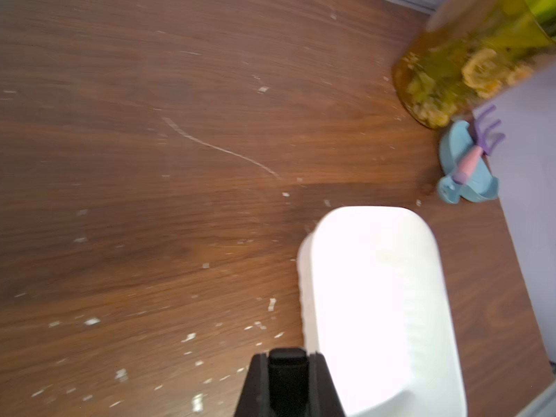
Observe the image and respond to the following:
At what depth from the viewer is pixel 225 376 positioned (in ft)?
0.721

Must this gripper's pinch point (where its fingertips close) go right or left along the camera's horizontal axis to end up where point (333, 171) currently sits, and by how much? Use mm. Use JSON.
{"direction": "right", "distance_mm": 70}

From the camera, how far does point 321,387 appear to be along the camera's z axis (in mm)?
65

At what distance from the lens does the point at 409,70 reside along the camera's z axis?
1.266 ft

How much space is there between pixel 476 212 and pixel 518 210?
5.63 inches

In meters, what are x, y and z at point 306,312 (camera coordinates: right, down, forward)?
(0.030, 0.102, 0.237)

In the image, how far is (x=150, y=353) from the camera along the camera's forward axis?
8.14 inches

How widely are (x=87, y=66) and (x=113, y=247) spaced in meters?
0.168

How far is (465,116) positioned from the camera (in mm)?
458

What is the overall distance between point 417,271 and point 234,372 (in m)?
0.241

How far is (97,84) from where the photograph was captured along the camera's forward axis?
24.4 centimetres

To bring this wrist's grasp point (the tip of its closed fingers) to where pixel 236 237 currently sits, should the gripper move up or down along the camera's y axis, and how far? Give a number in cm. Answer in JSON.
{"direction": "up", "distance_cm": 2.5}

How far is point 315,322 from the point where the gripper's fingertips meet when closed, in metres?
0.130

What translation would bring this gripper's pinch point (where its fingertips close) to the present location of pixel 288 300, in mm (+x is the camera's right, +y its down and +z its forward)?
(7, 41, 163)

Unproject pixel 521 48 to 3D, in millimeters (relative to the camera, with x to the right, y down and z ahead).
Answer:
(298, -183, 276)

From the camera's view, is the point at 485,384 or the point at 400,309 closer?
the point at 400,309

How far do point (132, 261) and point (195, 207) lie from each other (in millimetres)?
72

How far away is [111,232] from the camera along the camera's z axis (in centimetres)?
21.9

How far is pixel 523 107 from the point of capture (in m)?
0.440

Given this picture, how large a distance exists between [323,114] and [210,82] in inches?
5.90

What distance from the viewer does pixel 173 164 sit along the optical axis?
9.81 inches

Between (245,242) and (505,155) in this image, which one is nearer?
(245,242)

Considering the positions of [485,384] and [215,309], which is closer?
[215,309]

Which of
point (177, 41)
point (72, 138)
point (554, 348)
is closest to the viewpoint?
point (72, 138)

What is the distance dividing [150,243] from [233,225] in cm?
7.8

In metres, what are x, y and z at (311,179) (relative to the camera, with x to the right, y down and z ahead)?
(0.044, -0.034, 0.300)

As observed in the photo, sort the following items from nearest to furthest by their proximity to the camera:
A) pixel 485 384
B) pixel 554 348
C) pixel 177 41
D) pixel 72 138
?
pixel 72 138
pixel 177 41
pixel 485 384
pixel 554 348
